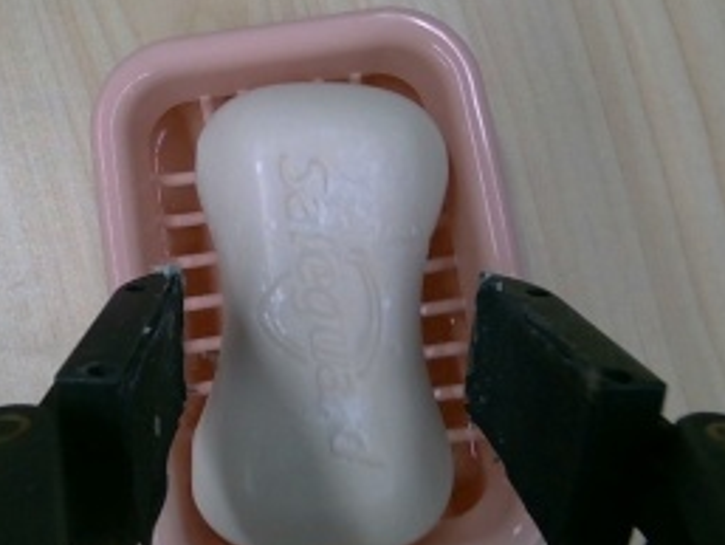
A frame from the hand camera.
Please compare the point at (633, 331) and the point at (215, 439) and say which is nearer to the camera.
Looks like the point at (215, 439).
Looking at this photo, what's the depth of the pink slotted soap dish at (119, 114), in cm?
I'd estimate 12.0 centimeters.
